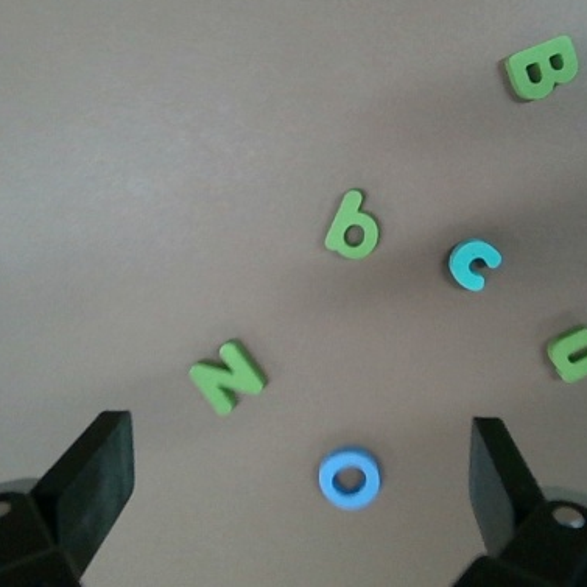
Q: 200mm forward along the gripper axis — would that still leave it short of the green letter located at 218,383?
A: nope
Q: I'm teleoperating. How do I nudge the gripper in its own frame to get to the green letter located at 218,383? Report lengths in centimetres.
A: Go 5.4cm left, 3.9cm down and 15.4cm forward.
